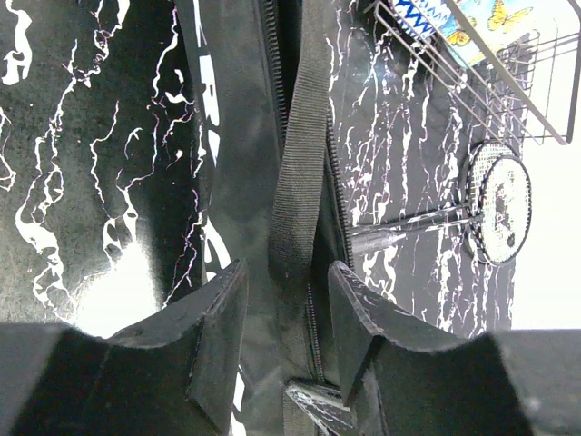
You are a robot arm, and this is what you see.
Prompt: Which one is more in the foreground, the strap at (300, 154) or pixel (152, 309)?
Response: the strap at (300, 154)

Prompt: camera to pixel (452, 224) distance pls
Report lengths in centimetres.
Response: approximately 51.5 cm

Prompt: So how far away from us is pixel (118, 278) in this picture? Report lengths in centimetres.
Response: approximately 27.8 cm

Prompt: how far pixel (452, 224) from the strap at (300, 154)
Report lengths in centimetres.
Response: approximately 43.8 cm

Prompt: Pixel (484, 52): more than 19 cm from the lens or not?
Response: yes

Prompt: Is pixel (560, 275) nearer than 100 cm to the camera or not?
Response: yes

